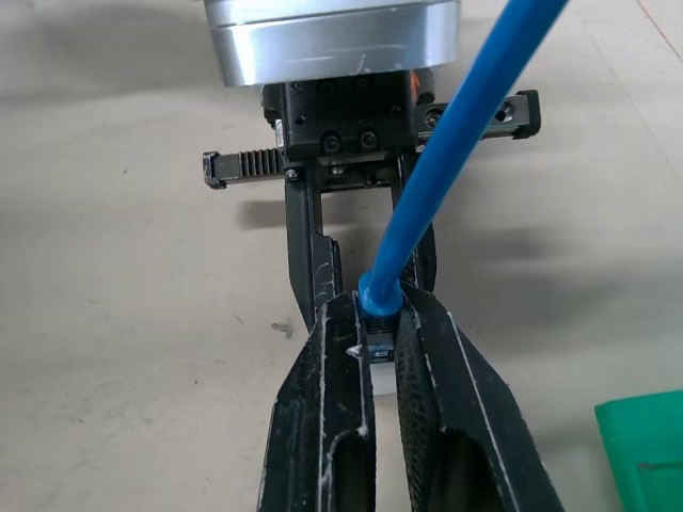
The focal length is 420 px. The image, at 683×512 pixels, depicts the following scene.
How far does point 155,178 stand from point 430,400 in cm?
15.3

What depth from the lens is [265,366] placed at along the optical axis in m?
0.140

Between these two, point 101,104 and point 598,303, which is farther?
point 101,104

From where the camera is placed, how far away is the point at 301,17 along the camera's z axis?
0.080 meters

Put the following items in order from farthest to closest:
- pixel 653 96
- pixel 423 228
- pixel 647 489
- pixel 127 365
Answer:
pixel 653 96
pixel 127 365
pixel 647 489
pixel 423 228

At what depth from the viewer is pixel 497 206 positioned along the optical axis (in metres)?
0.163

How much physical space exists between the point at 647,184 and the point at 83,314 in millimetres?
224

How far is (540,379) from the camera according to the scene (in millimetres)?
133

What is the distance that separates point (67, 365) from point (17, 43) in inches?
7.14

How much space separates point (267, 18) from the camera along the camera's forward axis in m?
0.080

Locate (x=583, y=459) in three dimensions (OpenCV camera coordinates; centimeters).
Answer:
(7.1, 5.8, 11.9)

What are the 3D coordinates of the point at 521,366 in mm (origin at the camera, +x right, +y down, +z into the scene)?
(60, 36, 135)

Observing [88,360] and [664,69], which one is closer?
[88,360]

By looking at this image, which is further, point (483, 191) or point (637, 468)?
point (483, 191)

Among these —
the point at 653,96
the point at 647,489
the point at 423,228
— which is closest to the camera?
the point at 423,228

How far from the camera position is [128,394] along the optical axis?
0.136 metres

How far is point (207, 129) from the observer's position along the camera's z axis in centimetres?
18.7

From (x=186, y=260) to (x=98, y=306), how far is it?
0.112 ft

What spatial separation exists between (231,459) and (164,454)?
2.0 centimetres

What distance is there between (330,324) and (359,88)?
2.95 inches

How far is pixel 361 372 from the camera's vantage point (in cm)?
6.7

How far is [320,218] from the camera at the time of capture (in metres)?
0.132

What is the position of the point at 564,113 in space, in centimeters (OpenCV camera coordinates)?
(10.2, -6.4, 18.8)
